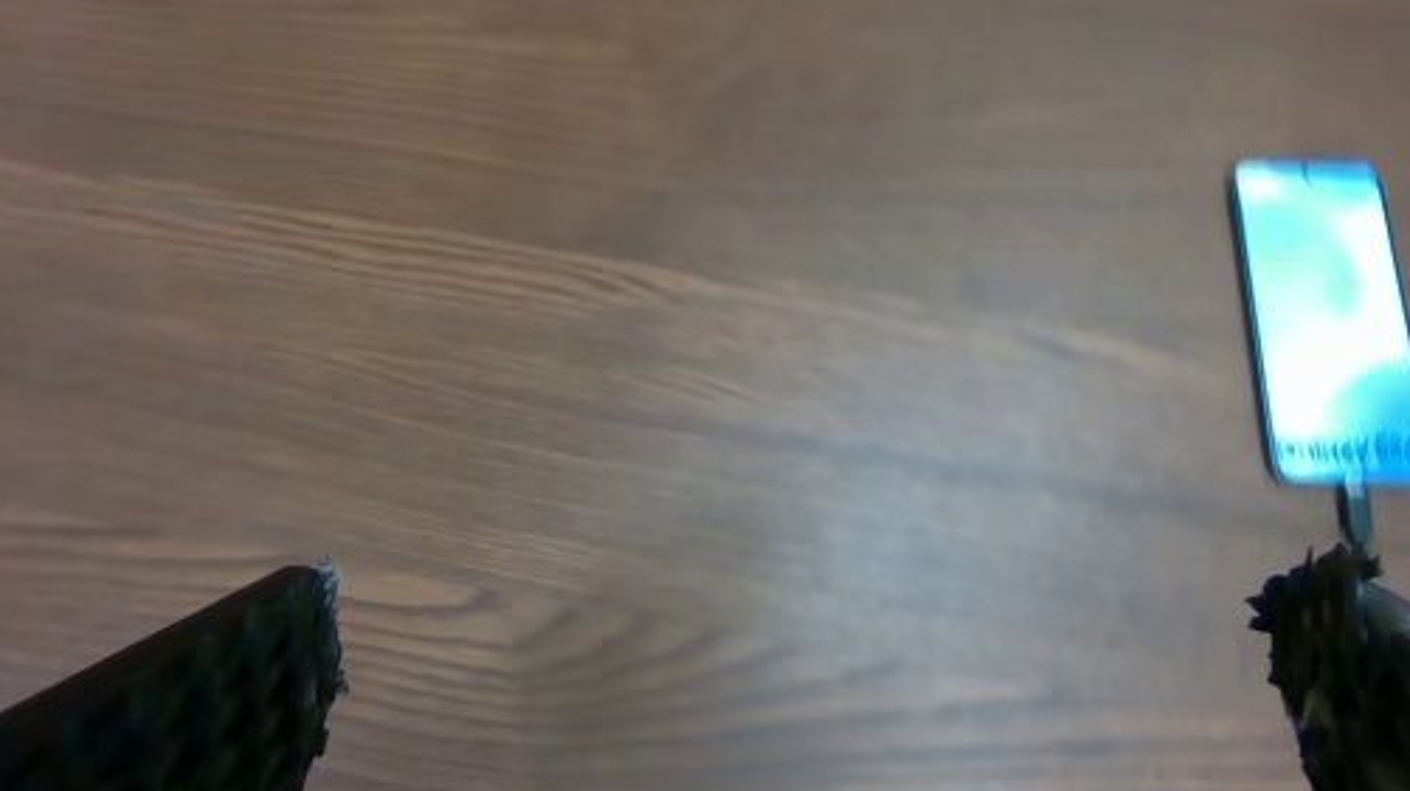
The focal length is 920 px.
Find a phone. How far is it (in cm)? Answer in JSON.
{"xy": [1349, 426], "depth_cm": 42.3}
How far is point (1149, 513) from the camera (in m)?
0.418
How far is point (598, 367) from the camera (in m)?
0.438
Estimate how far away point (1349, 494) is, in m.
0.417
